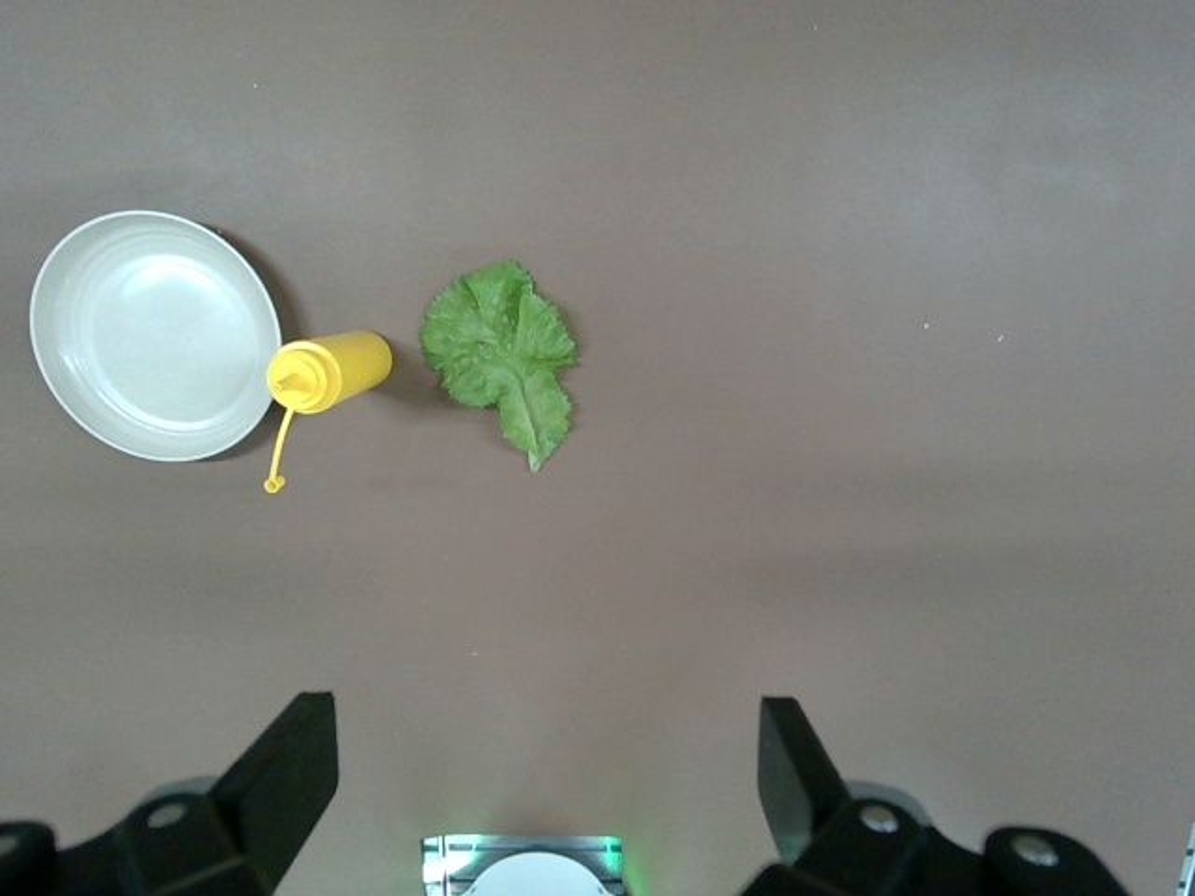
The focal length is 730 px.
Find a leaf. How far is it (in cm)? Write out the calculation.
Location: (495, 340)
Endpoints: (445, 290), (569, 414)
Apparent span = √((569 - 445)² + (414 - 290)²) = 175 px
Physical span ≈ 14.2 cm
Depth = focal length × physical span / apparent span = 730 × 14.2 / 175 = 59.2 cm
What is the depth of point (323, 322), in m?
0.595
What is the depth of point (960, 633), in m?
0.662
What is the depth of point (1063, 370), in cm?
61.0
